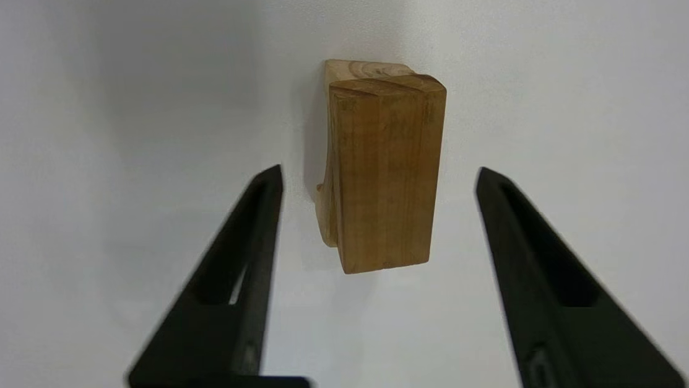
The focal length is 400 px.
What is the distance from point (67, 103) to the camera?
6.82 inches

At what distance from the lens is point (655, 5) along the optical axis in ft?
0.682

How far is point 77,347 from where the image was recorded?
23.5 cm

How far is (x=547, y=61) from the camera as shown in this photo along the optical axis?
0.691 feet

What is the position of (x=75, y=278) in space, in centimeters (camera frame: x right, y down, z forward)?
(-14.5, 4.6, 21.2)

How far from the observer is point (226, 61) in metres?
0.179

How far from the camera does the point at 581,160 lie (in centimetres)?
24.7

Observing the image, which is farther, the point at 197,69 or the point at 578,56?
the point at 578,56

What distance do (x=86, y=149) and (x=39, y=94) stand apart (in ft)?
0.094

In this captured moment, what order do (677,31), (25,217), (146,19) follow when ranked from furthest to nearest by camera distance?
(677,31) → (25,217) → (146,19)

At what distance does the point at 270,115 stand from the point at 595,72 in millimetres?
177

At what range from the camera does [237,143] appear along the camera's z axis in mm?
198

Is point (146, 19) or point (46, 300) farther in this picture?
point (46, 300)

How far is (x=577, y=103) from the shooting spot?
8.92 inches

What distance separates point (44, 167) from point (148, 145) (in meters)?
0.048

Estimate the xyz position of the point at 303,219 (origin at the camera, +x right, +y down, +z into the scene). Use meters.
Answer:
(-0.023, 0.015, 0.226)

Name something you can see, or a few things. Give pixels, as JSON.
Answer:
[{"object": "arched building block", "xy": [384, 166]}]

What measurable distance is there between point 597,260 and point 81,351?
35.2 cm
